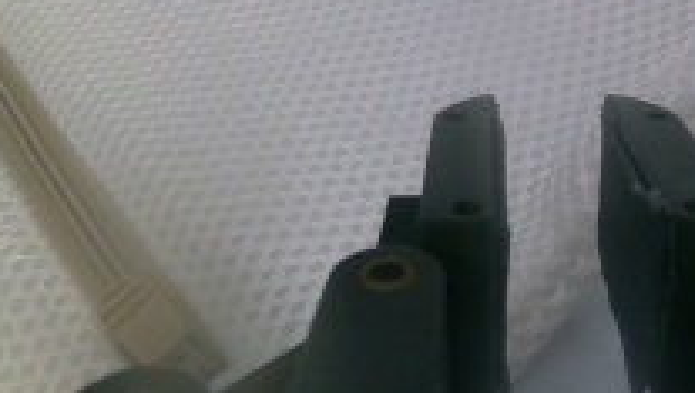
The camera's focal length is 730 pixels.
deeper object, the point at x=340, y=320 vs the point at x=307, y=203:
The point at x=307, y=203.
deeper object, the point at x=320, y=18 vs the point at x=599, y=1:
The point at x=320, y=18.
deeper object, the point at x=290, y=62 vs the point at x=223, y=189:
The point at x=290, y=62.
the point at x=522, y=159 distance from viewpoint:
0.13 meters.
the point at x=307, y=203 to the point at x=290, y=62 dist:
0.04 meters.
the point at x=320, y=18 / the point at x=599, y=1 distance:
0.06 meters.
